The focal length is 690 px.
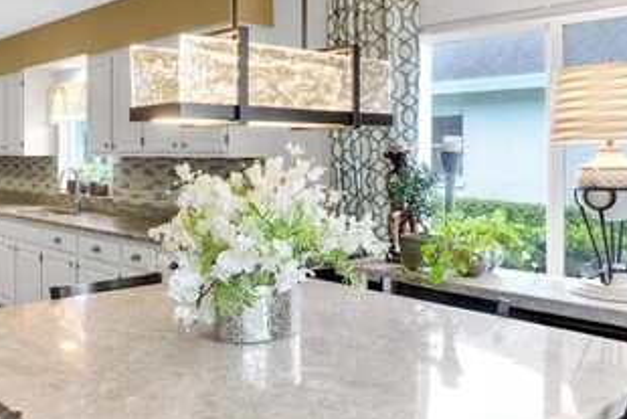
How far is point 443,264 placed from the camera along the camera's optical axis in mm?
2851

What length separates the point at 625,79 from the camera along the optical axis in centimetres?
254

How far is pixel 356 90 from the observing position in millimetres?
2141

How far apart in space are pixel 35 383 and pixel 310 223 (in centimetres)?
75

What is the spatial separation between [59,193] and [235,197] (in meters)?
5.13

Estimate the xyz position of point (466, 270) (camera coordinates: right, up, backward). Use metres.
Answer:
(0.60, -0.25, -2.93)

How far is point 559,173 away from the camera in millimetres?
3329

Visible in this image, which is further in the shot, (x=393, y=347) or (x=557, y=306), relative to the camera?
(x=557, y=306)

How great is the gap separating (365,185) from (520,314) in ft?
3.85

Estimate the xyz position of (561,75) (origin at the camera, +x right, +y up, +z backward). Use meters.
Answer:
(0.86, 0.47, -2.70)

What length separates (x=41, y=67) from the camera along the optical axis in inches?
231

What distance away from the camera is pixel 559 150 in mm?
3320

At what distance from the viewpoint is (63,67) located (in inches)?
235

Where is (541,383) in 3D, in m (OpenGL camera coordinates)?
(0.47, -0.37, -1.53)

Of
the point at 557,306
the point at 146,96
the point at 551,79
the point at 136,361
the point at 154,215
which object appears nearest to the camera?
the point at 136,361

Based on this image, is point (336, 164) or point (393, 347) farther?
point (336, 164)

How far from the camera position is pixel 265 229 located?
164 centimetres

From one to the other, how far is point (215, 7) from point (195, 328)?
273 centimetres

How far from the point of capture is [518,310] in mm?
2732

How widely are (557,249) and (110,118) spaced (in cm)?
313

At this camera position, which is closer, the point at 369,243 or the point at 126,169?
the point at 369,243

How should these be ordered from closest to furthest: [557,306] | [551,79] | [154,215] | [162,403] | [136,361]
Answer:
1. [162,403]
2. [136,361]
3. [557,306]
4. [551,79]
5. [154,215]

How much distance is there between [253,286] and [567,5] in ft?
7.09
